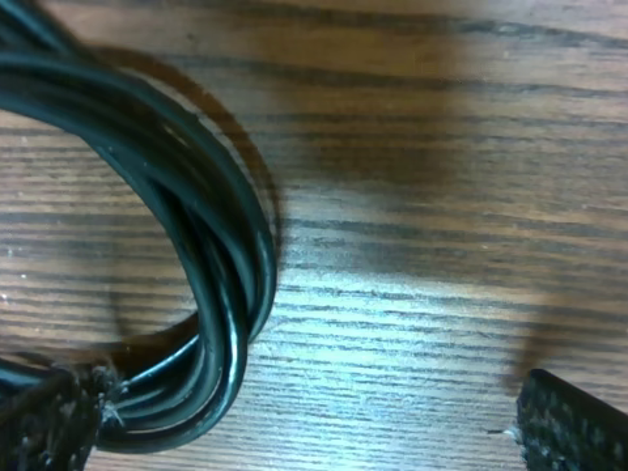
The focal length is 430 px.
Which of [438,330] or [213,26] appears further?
[438,330]

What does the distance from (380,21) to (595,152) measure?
0.046m

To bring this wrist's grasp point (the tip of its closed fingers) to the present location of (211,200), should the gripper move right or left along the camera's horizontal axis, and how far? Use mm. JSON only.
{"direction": "left", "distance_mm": 21}

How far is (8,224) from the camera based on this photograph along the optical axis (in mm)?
95

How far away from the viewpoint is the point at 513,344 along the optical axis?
96 millimetres

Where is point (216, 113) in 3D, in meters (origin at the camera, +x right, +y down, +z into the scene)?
(-0.018, -0.023, 0.080)

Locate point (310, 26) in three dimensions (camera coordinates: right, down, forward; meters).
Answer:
(-0.001, -0.036, 0.072)

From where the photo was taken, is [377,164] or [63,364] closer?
[377,164]

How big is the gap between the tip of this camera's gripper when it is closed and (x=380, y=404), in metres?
0.023

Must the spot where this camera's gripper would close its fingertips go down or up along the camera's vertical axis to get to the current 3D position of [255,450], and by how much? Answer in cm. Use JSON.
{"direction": "down", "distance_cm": 2.7}

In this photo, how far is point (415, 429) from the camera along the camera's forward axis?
11.1 cm

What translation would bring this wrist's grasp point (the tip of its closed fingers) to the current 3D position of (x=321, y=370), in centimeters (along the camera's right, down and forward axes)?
(0.1, -0.1, 1.0)

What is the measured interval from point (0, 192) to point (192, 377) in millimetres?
60

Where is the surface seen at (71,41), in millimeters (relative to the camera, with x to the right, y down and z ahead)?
(-44, -35, 77)

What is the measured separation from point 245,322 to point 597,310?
77 mm

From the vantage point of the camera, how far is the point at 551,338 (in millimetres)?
95

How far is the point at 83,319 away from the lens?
105mm

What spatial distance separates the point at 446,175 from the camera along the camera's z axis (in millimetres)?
81

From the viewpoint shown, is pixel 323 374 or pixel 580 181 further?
pixel 323 374

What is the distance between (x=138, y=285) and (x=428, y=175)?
0.069 metres

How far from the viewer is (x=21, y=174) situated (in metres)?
0.089

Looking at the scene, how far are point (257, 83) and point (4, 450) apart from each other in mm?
72

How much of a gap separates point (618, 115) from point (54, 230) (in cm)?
11.5

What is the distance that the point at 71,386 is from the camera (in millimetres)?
81

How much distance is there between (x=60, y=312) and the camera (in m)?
0.105
